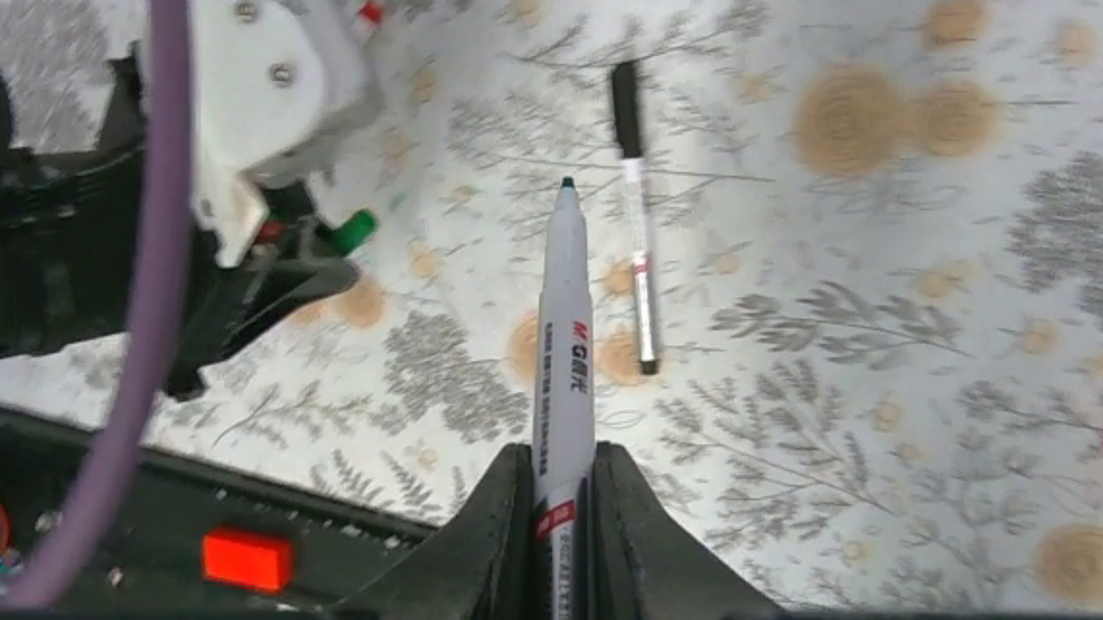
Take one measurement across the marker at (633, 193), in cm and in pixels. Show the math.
Real span ~ 13.9 cm
Endpoints: (622, 65), (649, 373)
Span in pixels = sqrt((649 - 622)**2 + (373 - 65)**2) = 309 px
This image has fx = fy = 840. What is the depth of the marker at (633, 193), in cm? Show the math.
Distance = focal length * real span / span in pixels = 840 * 13.9 / 309 = 37.8 cm
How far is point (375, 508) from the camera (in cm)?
47.0
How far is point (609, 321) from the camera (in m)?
0.404
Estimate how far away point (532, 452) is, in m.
0.136
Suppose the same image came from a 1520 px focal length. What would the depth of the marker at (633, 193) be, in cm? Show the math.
Distance = focal length * real span / span in pixels = 1520 * 13.9 / 309 = 68.4 cm
